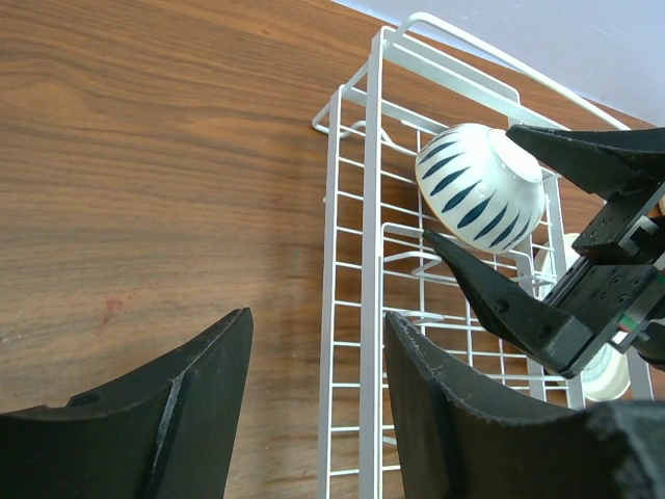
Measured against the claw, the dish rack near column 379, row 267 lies right.
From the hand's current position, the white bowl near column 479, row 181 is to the right.
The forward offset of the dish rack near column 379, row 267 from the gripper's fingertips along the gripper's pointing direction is 6 cm.
